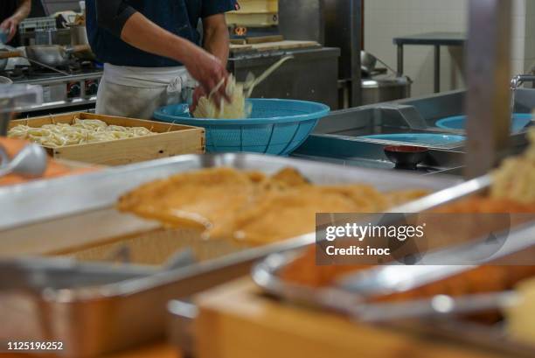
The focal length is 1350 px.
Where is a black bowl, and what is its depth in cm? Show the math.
Location: (406, 156)
Endpoints: (385, 153), (425, 157)
Apparent size = sqrt((425 - 385)^2 + (157 - 153)^2) = 40 px
Actual size ≈ 11.5 cm
Depth = focal length * actual size / apparent size = 1350 * 11.5 / 40 = 388.1 cm
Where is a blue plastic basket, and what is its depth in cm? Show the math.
Location: (255, 129)
Endpoints: (156, 118), (327, 113)
Apparent size = sqrt((327 - 156)^2 + (118 - 113)^2) = 171 px
Actual size ≈ 48.8 cm
Depth = focal length * actual size / apparent size = 1350 * 48.8 / 171 = 385.3 cm
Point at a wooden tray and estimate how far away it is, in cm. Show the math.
Location: (125, 147)
Endpoints: (10, 128), (204, 143)
Apparent size = sqrt((204 - 10)^2 + (143 - 128)^2) = 195 px
Actual size ≈ 52.6 cm
Depth = focal length * actual size / apparent size = 1350 * 52.6 / 195 = 364.2 cm
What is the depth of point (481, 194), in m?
2.508
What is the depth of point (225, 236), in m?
2.550
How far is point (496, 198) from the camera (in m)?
2.471
